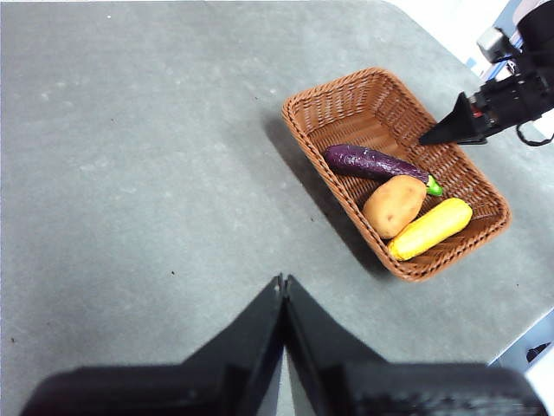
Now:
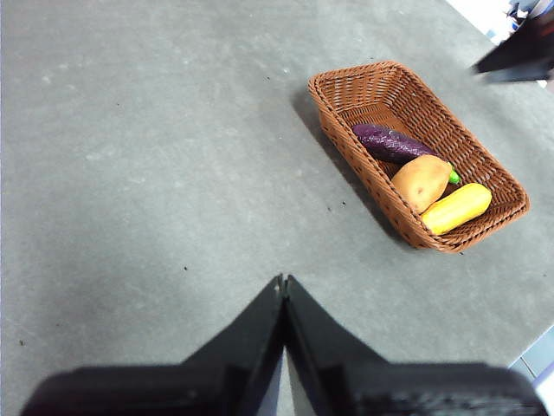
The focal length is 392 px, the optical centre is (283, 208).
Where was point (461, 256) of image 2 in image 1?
hidden
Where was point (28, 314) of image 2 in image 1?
[21, 313]
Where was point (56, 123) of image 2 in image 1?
[53, 136]
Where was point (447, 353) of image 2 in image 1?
[423, 355]
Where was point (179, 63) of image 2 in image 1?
[171, 83]
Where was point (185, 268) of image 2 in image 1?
[173, 272]
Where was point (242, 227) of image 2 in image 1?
[228, 235]
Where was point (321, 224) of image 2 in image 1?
[304, 234]
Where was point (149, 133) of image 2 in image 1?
[141, 147]
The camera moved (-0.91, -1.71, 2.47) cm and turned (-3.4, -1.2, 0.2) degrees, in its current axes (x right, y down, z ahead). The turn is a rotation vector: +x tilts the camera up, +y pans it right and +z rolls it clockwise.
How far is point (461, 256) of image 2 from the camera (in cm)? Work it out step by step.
In image 1: hidden, so can't triangulate
Estimated depth ≈ 50.3 cm
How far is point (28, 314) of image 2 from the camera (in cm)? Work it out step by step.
In image 1: (21, 313)
Lens distortion: small
Corrected for the turn = (21, 313) rotated by (3.4, 1.2, -0.2) degrees = (37, 288)
Disparity in y = 288 − 314 = -26 px
Pixels from centre = 288 − 208 = 80 px
Depth = (focal length × move down − pixels from centre × move ahead) ÷ disparity = (392 × (-1.71) − 80 × 2.47) ÷ (-26) = (-670.32 − 197.6) ÷ (-26) = -867.92 ÷ (-26) = 33.4 cm
